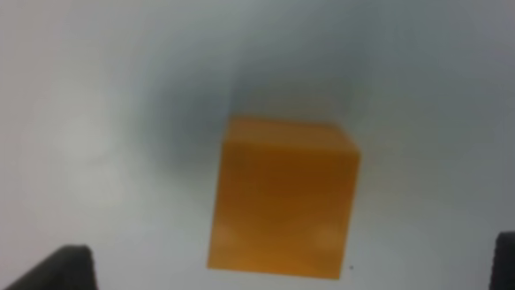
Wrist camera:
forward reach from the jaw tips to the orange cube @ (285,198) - 4 cm
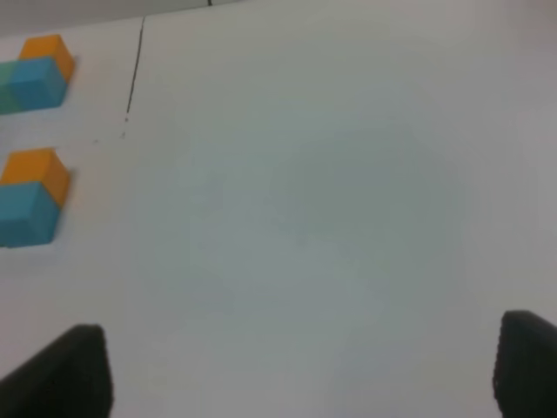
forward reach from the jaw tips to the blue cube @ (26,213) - 27 cm
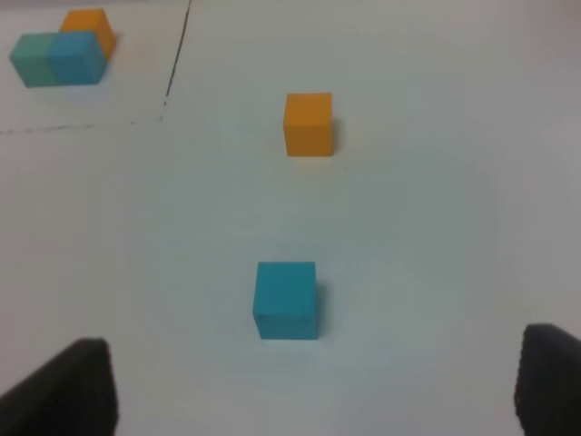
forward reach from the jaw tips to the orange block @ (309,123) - 37 cm
